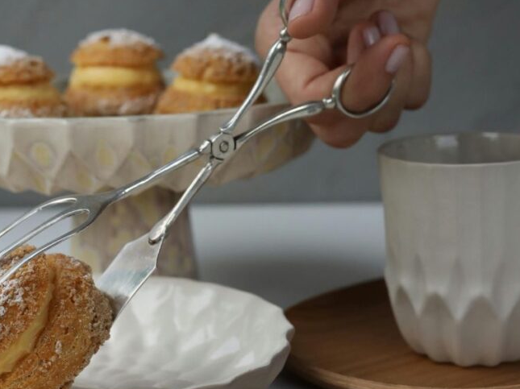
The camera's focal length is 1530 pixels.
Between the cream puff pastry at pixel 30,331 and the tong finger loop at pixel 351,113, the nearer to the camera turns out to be the cream puff pastry.
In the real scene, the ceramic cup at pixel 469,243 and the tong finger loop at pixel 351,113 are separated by 0.093 metres, point to point.
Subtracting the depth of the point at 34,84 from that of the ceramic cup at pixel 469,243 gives -0.170 metres.
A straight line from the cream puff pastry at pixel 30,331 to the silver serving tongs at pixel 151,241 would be 0.069 metres long.
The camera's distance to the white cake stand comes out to 0.733 metres.
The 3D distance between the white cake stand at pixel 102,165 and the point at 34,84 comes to 0.118 metres.
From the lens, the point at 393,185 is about 0.683 metres away.
